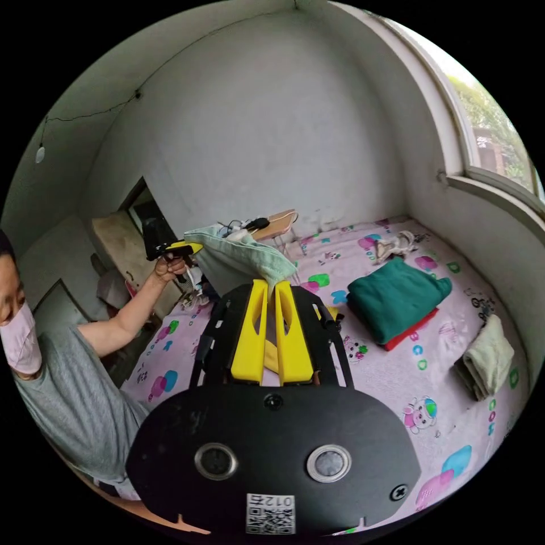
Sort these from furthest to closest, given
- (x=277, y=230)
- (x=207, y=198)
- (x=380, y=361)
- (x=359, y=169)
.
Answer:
(x=207, y=198) → (x=359, y=169) → (x=277, y=230) → (x=380, y=361)

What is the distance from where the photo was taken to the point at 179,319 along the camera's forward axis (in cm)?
148.4

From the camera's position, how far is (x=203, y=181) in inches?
67.99

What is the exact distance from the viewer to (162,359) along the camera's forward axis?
1076 millimetres

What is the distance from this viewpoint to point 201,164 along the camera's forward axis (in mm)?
1590

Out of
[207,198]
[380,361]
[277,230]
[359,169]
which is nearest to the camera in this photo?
[380,361]

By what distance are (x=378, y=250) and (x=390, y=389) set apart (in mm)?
1091

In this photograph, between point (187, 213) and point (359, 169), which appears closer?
point (359, 169)

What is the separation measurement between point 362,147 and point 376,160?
0.209 meters

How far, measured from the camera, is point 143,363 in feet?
3.588

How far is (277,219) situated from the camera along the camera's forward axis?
1236 millimetres

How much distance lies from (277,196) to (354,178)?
90.6 centimetres

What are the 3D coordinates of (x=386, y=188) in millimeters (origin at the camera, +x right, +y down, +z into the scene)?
(1281, -1017, 1383)

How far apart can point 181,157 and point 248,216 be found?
126.4 cm

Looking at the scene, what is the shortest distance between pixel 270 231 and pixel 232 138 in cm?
140.6

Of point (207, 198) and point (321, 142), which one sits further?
point (207, 198)

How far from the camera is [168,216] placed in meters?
2.071

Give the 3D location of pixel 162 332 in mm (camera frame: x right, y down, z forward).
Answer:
(-1197, 581, 1400)

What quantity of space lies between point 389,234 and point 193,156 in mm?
2457

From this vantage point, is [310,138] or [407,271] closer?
[407,271]

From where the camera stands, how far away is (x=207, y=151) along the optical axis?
4.877 ft

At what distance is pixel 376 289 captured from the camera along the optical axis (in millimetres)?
674

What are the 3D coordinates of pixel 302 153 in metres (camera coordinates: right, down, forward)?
(0.305, -1.334, 1.395)
